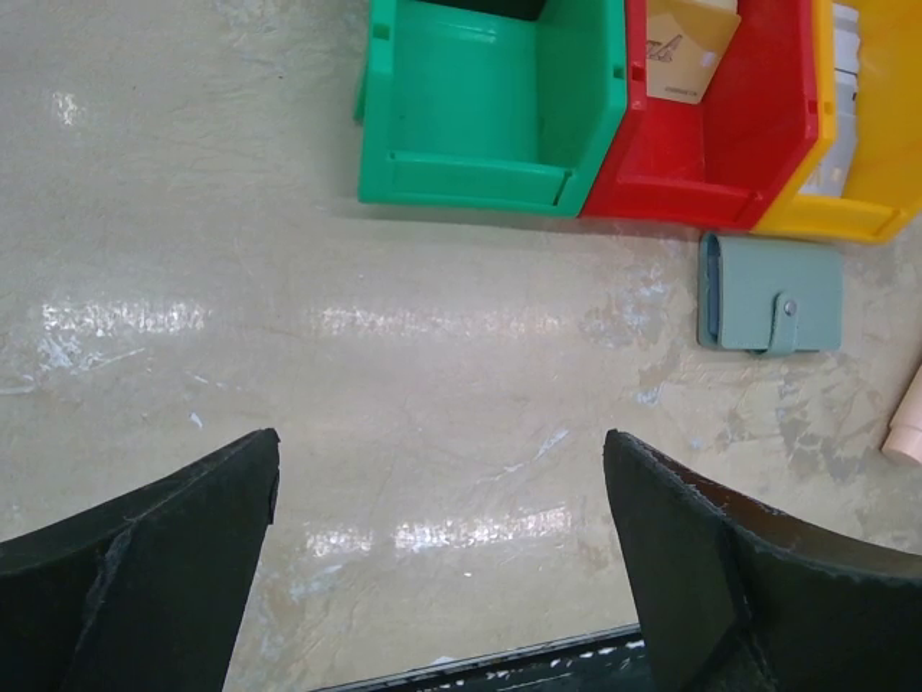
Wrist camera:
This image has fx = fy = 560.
Measured from the camera, the red bin at (712, 162) is 36.2 centimeters away.
The distance separating the green bin at (487, 111) from the fingertips is 24.2 centimeters.
Ignoring sideways offset, the smooth pale pink plastic rod at (898, 438) is ahead of the fingertips along the approach axis by 13.7 centimeters.
I need to move sideways to line up with the smooth pale pink plastic rod at (898, 438), and the move is 31.9 centimeters to the right.
The red bin at (712, 162) lies to the gripper's right.
